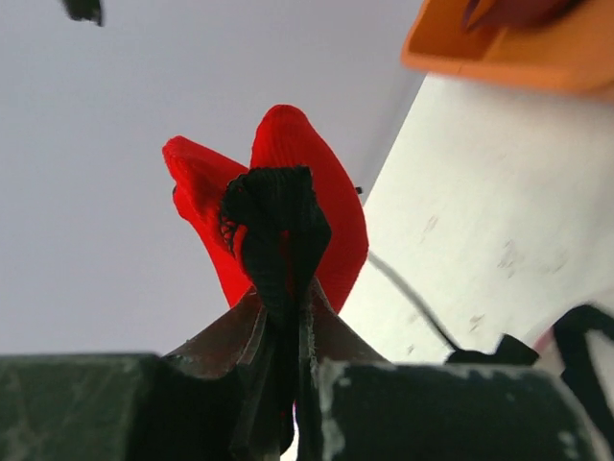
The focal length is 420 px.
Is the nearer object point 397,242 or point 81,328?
point 397,242

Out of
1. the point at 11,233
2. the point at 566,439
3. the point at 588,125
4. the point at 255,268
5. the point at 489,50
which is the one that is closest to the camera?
the point at 566,439

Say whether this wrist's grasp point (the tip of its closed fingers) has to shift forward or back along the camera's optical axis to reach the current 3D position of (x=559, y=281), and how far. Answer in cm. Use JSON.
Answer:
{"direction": "forward", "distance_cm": 18.8}

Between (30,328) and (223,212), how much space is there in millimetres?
686

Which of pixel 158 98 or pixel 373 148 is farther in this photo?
pixel 373 148

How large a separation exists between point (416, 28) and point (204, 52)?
1.004 ft

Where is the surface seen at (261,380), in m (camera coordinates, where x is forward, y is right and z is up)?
(0.077, -0.009, -0.028)

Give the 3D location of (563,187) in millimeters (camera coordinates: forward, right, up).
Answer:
(369, 229, 38)

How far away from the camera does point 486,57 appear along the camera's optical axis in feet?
1.768

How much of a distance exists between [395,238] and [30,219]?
20.78 inches

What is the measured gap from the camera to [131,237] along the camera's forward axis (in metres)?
0.651

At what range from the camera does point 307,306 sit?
107 mm

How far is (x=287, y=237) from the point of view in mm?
109

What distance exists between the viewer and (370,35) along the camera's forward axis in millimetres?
690

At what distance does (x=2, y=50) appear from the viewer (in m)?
0.534

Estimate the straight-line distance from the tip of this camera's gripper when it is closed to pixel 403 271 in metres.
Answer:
0.412

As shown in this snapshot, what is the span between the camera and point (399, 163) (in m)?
0.663

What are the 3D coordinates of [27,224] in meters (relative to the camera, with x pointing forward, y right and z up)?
(0.597, -0.406, 0.009)

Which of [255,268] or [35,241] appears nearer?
[255,268]

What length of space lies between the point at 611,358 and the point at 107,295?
0.655 m

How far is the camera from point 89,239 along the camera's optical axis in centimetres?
63.2

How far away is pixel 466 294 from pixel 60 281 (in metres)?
0.583

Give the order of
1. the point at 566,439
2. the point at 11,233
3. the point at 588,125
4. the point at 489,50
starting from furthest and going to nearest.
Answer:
1. the point at 11,233
2. the point at 489,50
3. the point at 588,125
4. the point at 566,439

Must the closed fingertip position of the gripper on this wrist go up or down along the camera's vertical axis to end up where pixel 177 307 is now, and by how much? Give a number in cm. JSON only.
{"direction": "down", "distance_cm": 11.2}

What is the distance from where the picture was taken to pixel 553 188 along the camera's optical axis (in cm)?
37.9

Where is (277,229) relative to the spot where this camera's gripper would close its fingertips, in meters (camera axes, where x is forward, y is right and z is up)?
(-0.042, -0.002, 0.019)

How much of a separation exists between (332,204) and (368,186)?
609 mm
